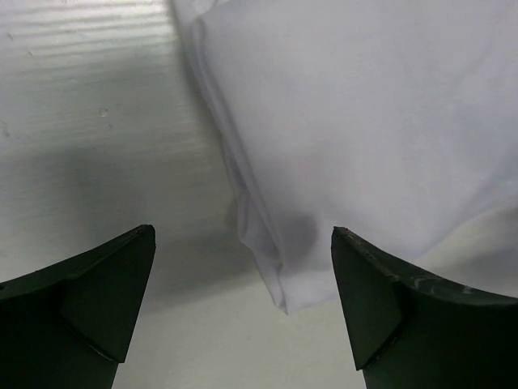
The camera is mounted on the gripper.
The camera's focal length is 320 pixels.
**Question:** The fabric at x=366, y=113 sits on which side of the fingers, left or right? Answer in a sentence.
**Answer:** With the gripper as reference, the fabric at x=366, y=113 sits to the right.

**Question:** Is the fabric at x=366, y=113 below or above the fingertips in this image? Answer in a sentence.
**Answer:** In the image, the fabric at x=366, y=113 is above the fingertips.

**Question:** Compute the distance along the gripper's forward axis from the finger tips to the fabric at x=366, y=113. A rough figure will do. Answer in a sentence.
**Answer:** To be level with the fabric at x=366, y=113, the gripper must still advance 83 millimeters.

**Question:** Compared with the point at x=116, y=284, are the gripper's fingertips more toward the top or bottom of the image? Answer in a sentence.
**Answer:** The gripper's fingertips are closer to the top edge than the point at x=116, y=284.

